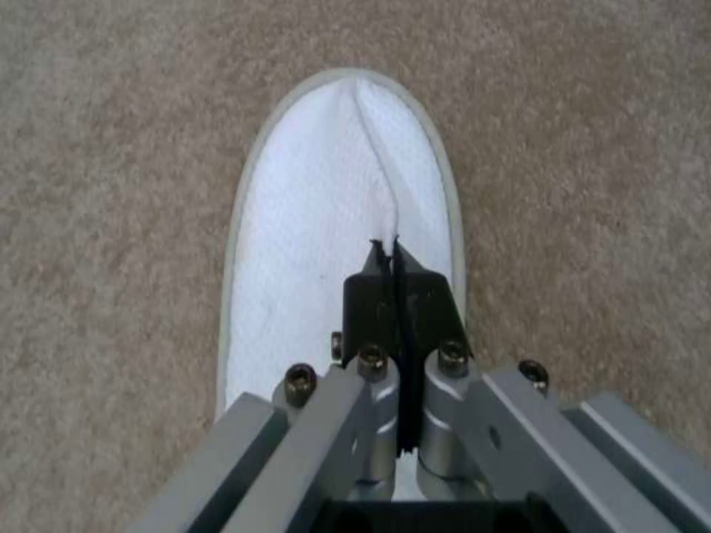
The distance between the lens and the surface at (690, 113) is 19.7 cm.
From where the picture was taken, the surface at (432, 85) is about 22.0 cm away.
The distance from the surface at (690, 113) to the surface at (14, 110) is 41.3 cm.
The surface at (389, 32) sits 24.1 cm from the camera.
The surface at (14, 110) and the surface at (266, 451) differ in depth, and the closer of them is the surface at (266, 451).
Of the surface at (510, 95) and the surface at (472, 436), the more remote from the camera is the surface at (510, 95).
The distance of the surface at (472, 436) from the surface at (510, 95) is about 17.8 cm.
